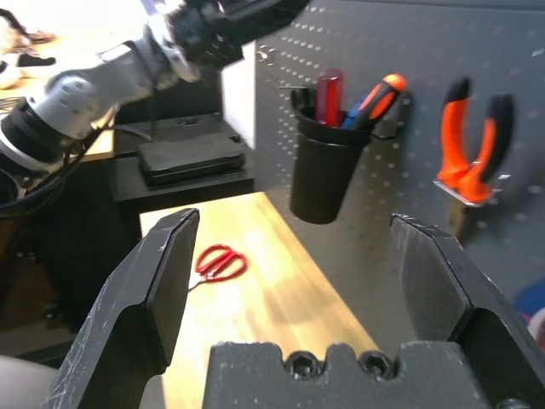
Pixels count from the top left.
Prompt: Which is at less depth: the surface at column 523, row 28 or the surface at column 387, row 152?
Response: surface at column 523, row 28

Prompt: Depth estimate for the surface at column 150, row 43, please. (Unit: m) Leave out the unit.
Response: 0.282

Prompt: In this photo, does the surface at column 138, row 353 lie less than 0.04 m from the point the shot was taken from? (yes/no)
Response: no

